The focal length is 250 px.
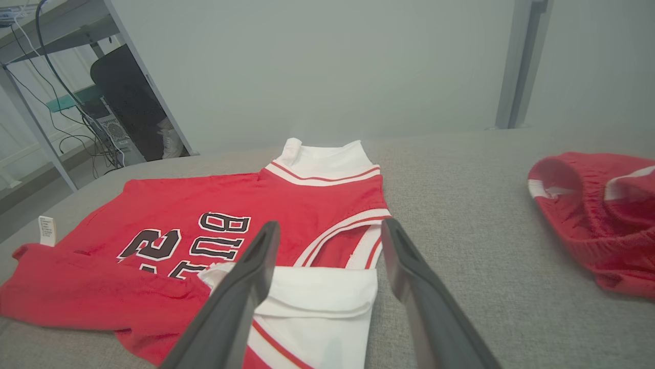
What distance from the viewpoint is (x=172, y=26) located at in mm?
609

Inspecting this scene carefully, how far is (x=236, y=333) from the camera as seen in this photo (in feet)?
0.209

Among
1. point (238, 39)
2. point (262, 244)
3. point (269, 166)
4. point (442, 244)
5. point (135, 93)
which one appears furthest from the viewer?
point (135, 93)

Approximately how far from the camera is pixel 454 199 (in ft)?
0.797

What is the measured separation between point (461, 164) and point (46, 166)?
1.930m

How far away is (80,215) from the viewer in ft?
1.378

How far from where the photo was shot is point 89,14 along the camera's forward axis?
0.658m

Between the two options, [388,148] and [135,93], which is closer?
[388,148]

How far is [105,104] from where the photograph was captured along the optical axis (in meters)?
1.005

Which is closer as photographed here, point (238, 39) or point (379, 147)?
point (379, 147)

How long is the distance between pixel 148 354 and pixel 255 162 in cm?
28.7

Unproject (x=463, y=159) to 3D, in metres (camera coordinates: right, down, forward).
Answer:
(0.161, -0.028, 0.297)

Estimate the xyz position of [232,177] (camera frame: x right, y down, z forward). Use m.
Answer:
(-0.132, -0.008, 0.355)

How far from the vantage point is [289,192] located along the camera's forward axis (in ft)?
0.970

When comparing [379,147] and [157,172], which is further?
[157,172]

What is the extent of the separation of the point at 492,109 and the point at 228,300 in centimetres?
70.1

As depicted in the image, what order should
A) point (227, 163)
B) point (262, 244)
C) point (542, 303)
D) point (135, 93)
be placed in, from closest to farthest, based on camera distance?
point (262, 244), point (542, 303), point (227, 163), point (135, 93)

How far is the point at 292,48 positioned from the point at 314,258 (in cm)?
55.3

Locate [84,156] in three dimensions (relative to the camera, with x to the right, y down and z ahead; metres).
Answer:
(-1.275, -0.142, 1.291)

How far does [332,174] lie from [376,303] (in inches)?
6.37

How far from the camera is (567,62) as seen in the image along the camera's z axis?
501 millimetres

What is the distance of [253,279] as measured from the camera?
77mm

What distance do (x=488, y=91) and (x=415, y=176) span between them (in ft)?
1.446
